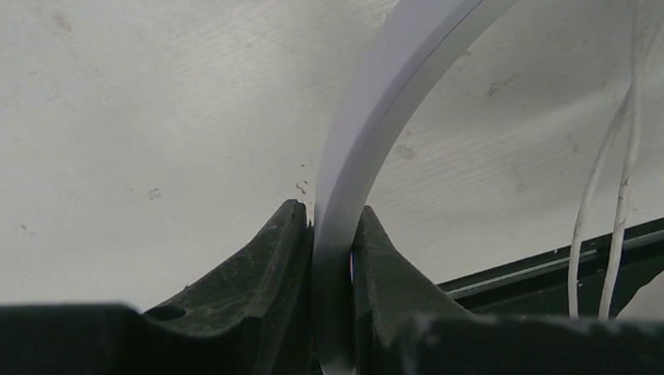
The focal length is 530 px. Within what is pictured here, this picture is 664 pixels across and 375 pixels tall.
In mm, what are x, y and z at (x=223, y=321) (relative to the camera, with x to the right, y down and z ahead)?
(-14, 17, 70)

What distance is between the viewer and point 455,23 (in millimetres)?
87

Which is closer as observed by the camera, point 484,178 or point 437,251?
point 484,178

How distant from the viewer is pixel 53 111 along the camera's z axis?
275 millimetres

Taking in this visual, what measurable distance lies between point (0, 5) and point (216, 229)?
0.159 m

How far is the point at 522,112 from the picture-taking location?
0.893 ft

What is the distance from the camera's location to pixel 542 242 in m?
0.329

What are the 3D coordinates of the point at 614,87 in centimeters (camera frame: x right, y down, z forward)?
(14.4, -5.1, 26.2)

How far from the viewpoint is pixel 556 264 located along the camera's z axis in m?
0.342

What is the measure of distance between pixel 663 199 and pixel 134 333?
34.1 centimetres

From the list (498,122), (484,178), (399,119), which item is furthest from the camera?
(484,178)

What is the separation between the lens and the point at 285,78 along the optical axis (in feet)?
0.857

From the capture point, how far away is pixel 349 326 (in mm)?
120

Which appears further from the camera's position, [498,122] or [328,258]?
[498,122]

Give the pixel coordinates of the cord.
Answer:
(632, 98)

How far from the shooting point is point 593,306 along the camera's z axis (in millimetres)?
364

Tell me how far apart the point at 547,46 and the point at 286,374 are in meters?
0.215

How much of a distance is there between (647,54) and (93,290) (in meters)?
0.356
